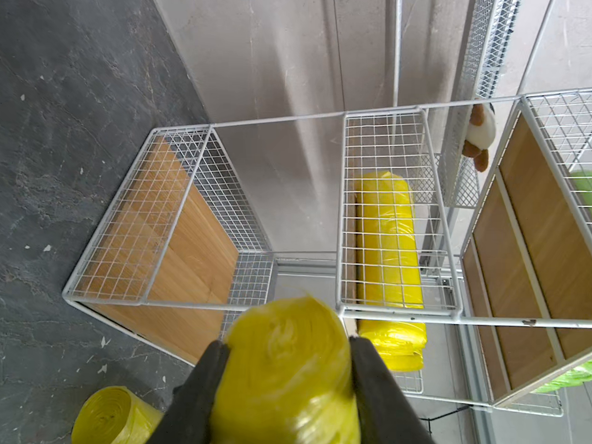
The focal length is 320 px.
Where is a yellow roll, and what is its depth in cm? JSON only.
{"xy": [283, 419], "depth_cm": 7.0}
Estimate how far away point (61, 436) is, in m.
0.269
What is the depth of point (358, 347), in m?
0.086
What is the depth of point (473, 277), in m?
0.455
